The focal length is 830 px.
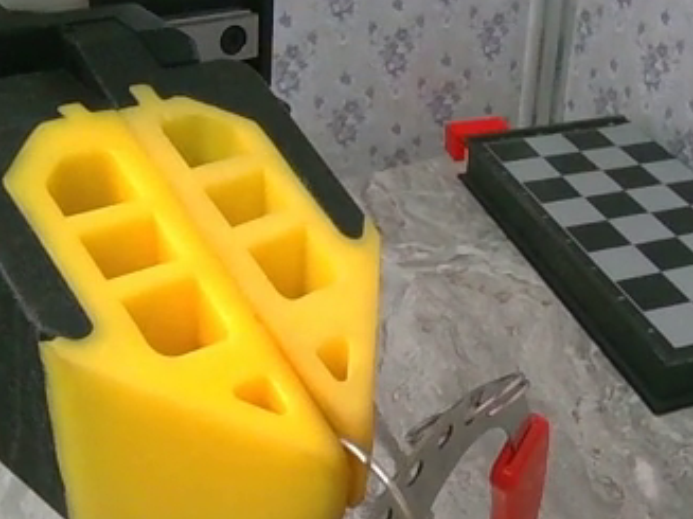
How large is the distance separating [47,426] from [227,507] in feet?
0.084

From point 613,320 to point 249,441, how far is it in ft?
1.671

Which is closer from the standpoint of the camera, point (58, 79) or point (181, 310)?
point (181, 310)

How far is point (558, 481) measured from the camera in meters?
0.482

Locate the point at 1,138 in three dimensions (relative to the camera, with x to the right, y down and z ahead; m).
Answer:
(-0.045, -0.016, 0.114)

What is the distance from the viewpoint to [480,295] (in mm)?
647

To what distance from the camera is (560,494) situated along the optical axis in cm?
47.4

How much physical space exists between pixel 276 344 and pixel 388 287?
55.7cm

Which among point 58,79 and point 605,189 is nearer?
point 58,79

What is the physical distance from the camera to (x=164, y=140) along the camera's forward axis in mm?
122

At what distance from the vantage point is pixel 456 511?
467 mm

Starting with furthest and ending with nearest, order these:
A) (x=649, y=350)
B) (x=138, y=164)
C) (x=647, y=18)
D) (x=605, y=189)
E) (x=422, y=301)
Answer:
(x=647, y=18)
(x=605, y=189)
(x=422, y=301)
(x=649, y=350)
(x=138, y=164)

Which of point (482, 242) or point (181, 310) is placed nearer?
point (181, 310)

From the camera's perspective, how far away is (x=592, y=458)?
19.60 inches

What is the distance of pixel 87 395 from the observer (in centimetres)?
9.9

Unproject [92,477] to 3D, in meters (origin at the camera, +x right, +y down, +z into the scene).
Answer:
(-0.032, 0.028, 0.107)

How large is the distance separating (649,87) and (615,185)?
0.504ft

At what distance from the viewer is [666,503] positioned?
464 mm

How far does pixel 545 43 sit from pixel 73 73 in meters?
0.833

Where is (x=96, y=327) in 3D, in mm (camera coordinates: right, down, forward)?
(-29, 8, 101)

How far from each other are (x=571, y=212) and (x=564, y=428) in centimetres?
21.7

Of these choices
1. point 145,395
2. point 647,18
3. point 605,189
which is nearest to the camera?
point 145,395

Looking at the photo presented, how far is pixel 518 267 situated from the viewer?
0.677 m
